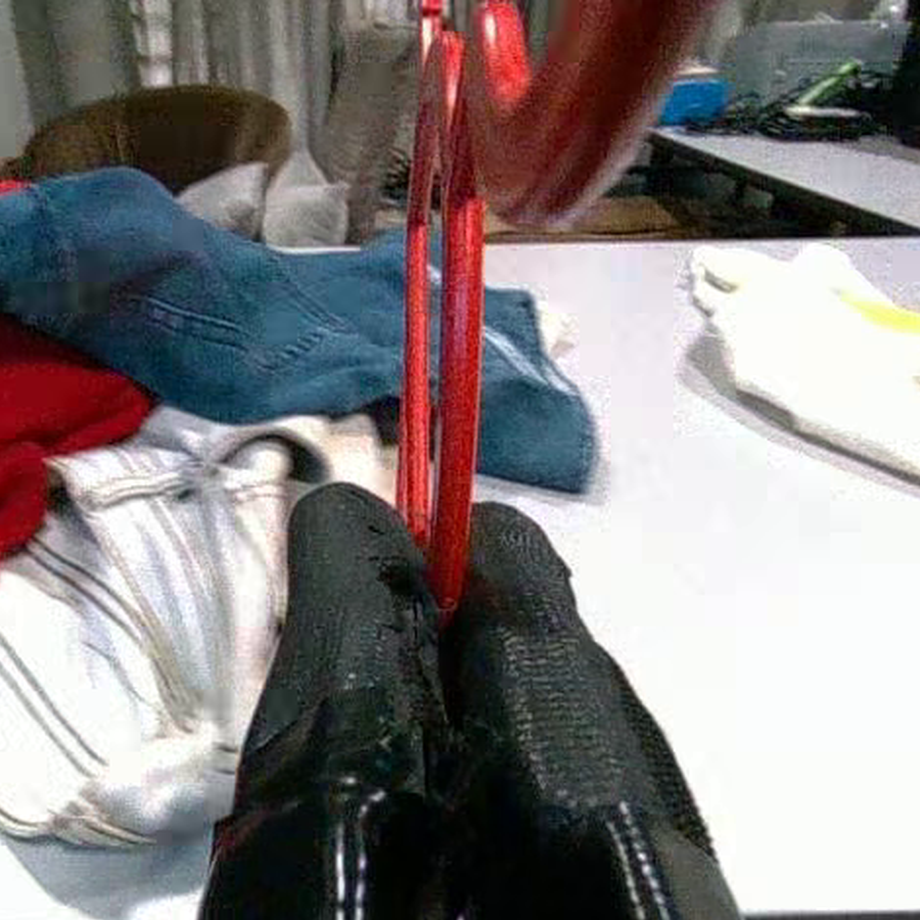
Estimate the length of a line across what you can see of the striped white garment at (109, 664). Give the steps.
Physical size ≈ 16.3 cm
Opposite edges: (27, 836), (225, 427)
Apparent size = √((225 - 27)² + (836 - 427)²) = 454 px
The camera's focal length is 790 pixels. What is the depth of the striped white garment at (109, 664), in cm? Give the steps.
Distance = focal length × physical size / apparent size = 790 × 16.3 / 454 = 28.4 cm
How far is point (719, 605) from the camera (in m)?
0.32
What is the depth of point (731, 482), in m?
0.41
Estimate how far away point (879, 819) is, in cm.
24.0
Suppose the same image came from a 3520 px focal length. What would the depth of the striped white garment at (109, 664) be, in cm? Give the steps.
Distance = focal length × physical size / apparent size = 3520 × 16.3 / 454 = 126.4 cm
